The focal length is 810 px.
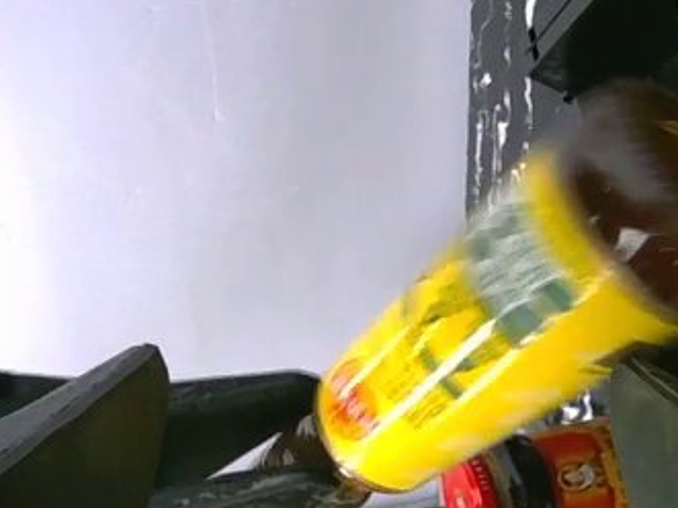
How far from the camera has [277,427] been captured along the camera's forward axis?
208mm

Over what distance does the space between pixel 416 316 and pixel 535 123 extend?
1.441 feet

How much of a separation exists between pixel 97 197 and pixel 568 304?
652 millimetres

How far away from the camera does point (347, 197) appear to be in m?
0.78

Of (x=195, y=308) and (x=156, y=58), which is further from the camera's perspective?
(x=195, y=308)

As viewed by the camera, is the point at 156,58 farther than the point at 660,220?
Yes

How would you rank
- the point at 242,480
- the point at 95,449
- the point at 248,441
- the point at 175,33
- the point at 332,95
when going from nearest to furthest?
the point at 95,449
the point at 242,480
the point at 248,441
the point at 175,33
the point at 332,95

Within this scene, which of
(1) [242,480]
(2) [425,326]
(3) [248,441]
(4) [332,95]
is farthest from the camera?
(4) [332,95]

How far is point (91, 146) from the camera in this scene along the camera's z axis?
2.318ft

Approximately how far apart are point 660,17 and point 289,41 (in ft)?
1.33

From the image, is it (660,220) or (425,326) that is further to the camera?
(425,326)

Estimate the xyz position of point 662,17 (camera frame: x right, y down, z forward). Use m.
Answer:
(0.141, -0.103, 0.340)

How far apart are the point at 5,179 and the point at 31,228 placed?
0.05 metres

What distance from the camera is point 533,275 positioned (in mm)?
133

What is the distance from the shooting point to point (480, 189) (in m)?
0.70

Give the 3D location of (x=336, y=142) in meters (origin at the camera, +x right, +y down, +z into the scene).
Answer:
(-0.001, -0.103, 0.747)

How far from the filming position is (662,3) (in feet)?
1.08

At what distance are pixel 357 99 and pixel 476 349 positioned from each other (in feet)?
1.99

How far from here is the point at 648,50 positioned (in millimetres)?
370

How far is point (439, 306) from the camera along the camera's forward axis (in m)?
0.15

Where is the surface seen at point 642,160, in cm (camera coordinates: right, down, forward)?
(4.8, -1.5, 12.4)

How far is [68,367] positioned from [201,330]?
0.437ft

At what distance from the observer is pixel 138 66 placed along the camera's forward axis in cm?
68.1
